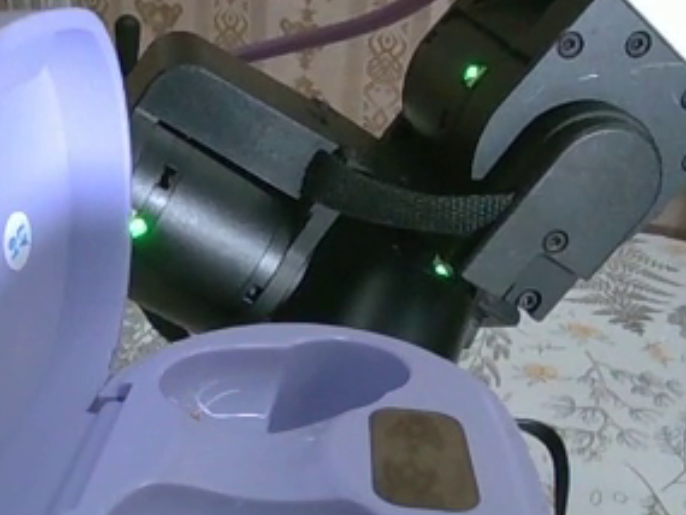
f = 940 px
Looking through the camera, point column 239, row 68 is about 9.6 inches away.
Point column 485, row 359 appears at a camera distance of 20.7 inches.
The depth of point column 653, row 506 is 16.8 inches.
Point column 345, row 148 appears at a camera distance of 9.6 inches.
